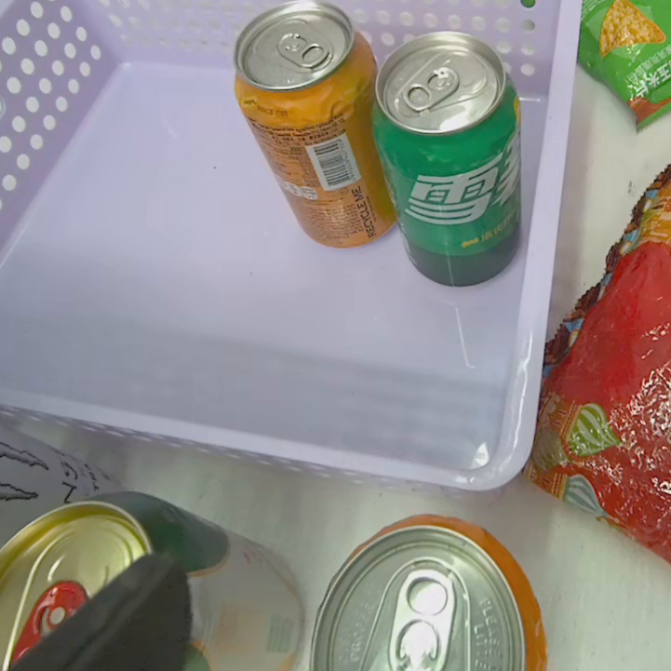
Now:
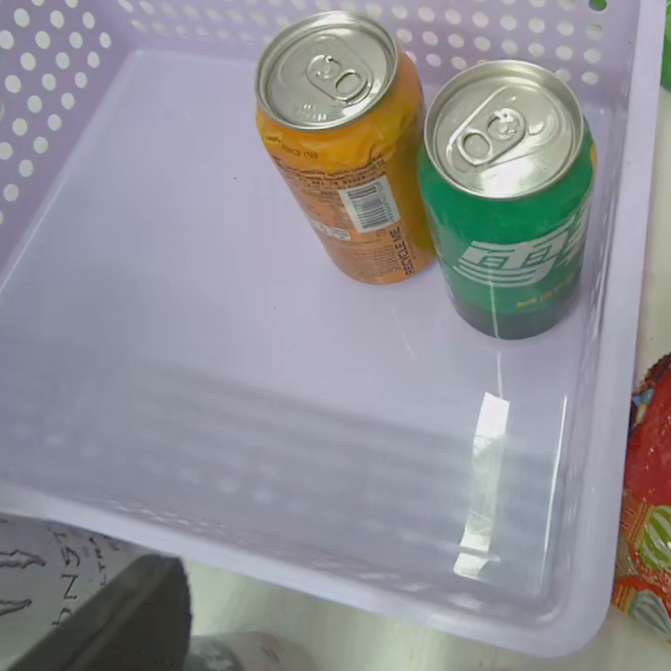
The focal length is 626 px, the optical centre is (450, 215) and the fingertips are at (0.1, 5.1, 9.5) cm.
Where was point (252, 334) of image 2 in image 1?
[231, 293]
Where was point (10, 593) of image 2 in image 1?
[20, 482]
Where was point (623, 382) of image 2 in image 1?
[545, 283]
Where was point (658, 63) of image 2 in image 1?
[576, 45]
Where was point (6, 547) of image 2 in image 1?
[16, 446]
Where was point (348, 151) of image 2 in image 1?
[313, 108]
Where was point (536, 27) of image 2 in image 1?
[478, 25]
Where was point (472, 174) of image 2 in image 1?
[415, 118]
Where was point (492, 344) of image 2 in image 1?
[448, 294]
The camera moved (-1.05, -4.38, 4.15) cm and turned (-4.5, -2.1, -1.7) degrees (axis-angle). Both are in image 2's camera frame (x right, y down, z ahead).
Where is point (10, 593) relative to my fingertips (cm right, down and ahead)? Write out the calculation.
Match in image 1: (20, 482)
Lens distortion: small
Without the rotation = (20, 482) rotated by (4.5, 2.1, 1.7) degrees = (58, 408)
Shift in y = 408 − 593 = -185 px
Pixels from centre = 408 − 215 = 193 px
Depth = (focal length × move down − pixels from centre × move ahead) / shift = (626 × (-4.38) − 193 × 4.15) / (-185) = (-2741.88 − 800.95) / (-185) = -3542.83 / (-185) = 19.2 cm
Right of the camera ≈ -13.7 cm
Down from the camera ≈ 10.9 cm
Offset = (right, down, depth) − fingertips = (-13.7, 10.9, 19.2) − (0.1, 5.1, 9.5) = (-13.8, 5.8, 9.7) cm
Would the fingertips close on that exact spot? no
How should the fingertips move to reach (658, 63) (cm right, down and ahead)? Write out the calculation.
Match in image 1: (576, 45)
Lens distortion: small
Without the rotation = (576, 45) rotated by (4.5, 2.1, 1.7) degrees = (609, -6)
Shift in y = -6 − 63 = -69 px
Pixels from centre = -6 − 215 = -221 px
Depth = (focal length × move down − pixels from centre × move ahead) / shift = (626 × (-4.38) − (-221) × 4.15) / (-69) = (-2741.88 − (-917.15)) / (-69) = -1824.73 / (-69) = 26.4 cm
Right of the camera ≈ 8.7 cm
Down from the camera ≈ -6.0 cm
Offset = (right, down, depth) − fingertips = (8.7, -6.0, 26.4) − (0.1, 5.1, 9.5) = (8.6, -11.1, 16.9) cm
Would the fingertips close on that exact spot? no
